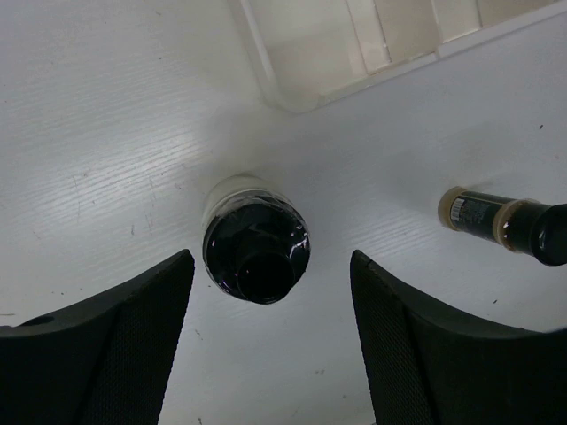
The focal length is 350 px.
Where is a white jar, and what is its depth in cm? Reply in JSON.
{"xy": [258, 251], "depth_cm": 15.6}
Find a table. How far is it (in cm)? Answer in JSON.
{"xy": [97, 134], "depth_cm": 25.4}
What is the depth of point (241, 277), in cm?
15.2
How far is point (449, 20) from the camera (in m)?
0.283
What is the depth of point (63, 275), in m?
0.268
